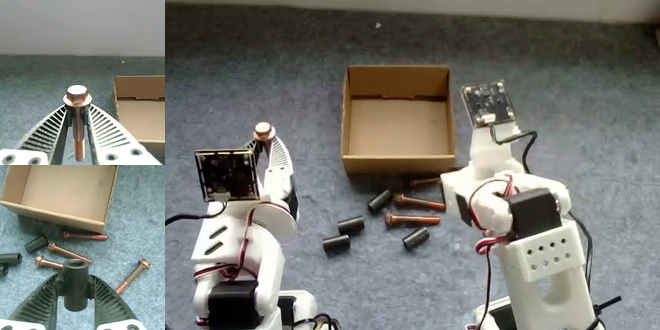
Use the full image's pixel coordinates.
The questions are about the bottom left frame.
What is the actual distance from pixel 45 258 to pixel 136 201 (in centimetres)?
18.2

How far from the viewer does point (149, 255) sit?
252mm

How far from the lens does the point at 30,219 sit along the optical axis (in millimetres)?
270

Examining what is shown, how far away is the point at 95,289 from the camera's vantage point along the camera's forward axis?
4.23 inches

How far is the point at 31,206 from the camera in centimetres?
27.0

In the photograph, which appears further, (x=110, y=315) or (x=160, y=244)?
(x=160, y=244)

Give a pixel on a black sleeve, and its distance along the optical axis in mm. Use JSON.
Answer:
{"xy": [74, 292], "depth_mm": 114}

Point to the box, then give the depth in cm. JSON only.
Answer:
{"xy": [54, 219], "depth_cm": 24.0}

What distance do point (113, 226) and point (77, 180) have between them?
0.333 feet

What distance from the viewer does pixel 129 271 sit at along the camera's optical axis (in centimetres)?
25.1

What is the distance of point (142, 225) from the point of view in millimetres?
257

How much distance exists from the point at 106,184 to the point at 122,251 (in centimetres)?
11.9

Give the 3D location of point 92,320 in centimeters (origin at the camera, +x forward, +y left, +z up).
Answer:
(24.7, -1.6, -11.5)

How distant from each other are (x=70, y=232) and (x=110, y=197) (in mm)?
83

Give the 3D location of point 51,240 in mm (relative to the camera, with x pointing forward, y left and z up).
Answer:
(264, 52, 13)

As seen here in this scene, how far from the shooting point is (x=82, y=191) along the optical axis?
26.8cm

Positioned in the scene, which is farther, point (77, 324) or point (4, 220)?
point (4, 220)

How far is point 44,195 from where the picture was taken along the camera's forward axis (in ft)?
0.89

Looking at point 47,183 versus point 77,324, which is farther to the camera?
point 47,183
